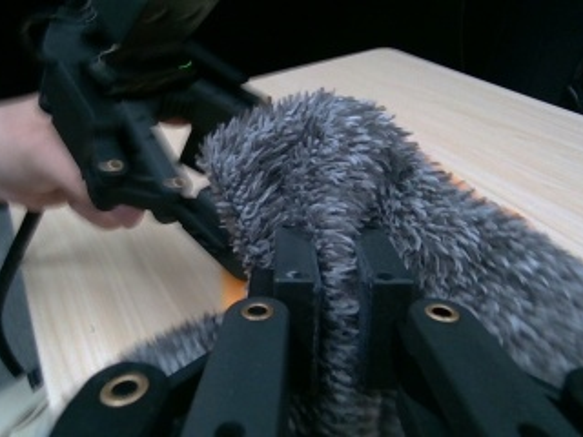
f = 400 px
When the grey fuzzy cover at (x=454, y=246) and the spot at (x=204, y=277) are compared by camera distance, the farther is the spot at (x=204, y=277).
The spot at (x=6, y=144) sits 18.5 centimetres from the camera.
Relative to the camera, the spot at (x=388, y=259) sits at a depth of 8.1 centimetres.
